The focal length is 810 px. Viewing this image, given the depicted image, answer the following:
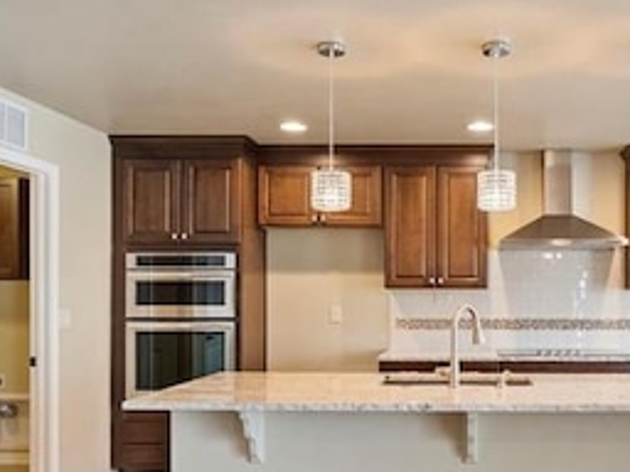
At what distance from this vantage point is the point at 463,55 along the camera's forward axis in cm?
356

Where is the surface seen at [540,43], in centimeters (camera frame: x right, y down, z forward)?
(94, -81, 332)

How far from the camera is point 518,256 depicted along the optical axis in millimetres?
5954

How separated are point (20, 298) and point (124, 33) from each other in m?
3.64

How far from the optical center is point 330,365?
6.24 m

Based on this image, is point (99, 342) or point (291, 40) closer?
point (291, 40)

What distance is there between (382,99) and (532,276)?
86.0 inches

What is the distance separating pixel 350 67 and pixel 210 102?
1168 millimetres

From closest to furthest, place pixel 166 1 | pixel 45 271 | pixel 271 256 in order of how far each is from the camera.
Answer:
pixel 166 1
pixel 45 271
pixel 271 256

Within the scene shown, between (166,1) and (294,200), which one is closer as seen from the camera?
(166,1)

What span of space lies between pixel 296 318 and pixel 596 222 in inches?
94.3

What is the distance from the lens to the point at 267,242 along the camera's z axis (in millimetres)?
6426

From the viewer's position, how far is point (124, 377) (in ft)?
19.2

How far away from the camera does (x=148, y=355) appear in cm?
583

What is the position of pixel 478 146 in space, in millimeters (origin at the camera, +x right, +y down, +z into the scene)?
(1166, -639, 5685)

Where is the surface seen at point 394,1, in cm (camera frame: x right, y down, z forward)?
(29, -84, 294)

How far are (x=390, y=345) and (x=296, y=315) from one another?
0.75 meters

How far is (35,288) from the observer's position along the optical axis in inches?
204

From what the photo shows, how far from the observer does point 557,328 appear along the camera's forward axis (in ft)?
19.3

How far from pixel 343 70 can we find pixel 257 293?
257cm

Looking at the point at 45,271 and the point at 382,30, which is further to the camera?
the point at 45,271

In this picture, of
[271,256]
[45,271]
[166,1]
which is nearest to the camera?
[166,1]

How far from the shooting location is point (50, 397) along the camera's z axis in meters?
5.17
